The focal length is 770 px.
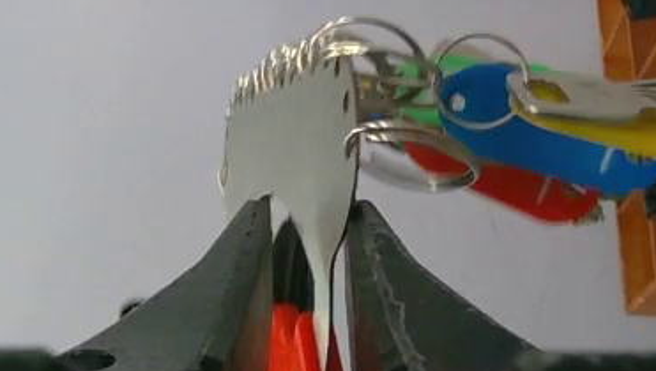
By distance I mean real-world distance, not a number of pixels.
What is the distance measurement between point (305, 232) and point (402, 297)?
0.065 metres

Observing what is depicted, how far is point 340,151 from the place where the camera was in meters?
0.147

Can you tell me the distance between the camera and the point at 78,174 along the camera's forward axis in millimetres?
831

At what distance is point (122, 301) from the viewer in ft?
2.576

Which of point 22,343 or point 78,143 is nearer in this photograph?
point 22,343

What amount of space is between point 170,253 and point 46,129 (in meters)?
0.210

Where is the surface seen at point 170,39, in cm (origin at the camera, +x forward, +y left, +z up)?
(87.4, 18.3, 17.0)

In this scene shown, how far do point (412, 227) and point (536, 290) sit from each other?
0.135 m

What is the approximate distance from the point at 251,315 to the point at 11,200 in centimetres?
79.7

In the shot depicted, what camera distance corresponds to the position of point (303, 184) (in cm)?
16.3

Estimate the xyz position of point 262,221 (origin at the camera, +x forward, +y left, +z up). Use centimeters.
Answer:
(13.3, 1.1, -0.6)

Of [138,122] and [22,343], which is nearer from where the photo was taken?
[22,343]

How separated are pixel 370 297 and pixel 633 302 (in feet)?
1.929

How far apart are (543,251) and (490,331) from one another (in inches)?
27.94

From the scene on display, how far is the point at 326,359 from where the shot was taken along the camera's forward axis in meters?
0.146

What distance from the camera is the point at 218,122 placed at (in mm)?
837

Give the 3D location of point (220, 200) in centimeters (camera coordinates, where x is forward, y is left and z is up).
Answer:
(80.9, 11.4, -1.5)

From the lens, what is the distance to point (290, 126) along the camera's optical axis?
17.6cm

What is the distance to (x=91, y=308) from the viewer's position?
0.785 meters

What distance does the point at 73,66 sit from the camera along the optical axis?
87.3 centimetres
